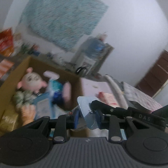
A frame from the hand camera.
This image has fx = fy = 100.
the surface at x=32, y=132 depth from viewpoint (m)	0.06
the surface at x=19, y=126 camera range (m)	0.25
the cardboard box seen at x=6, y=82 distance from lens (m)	0.23
